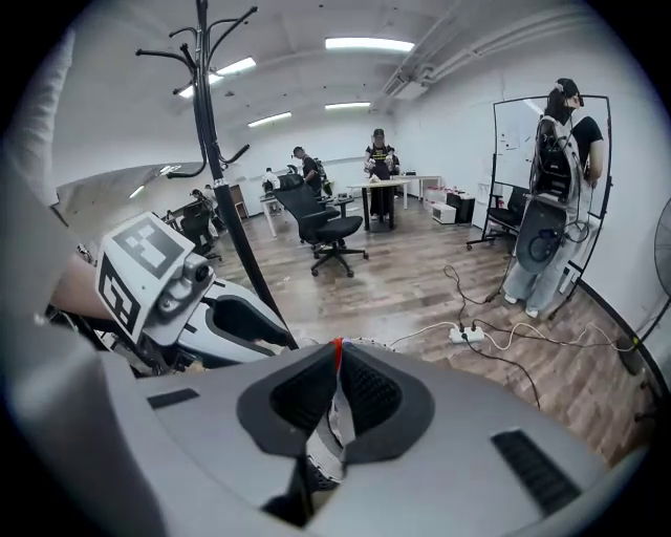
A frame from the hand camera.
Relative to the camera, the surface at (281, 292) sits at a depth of 1.52 m.
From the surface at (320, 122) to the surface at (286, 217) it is 3.21 m.
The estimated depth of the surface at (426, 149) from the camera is 3.12 m.
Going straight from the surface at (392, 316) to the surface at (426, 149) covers 4.28 m.
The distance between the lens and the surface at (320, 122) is 3.85 m.
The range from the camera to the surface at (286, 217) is 4.36 m.
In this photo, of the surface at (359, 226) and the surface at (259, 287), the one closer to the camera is the surface at (259, 287).
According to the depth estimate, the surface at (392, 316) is 1.08 m from the camera.
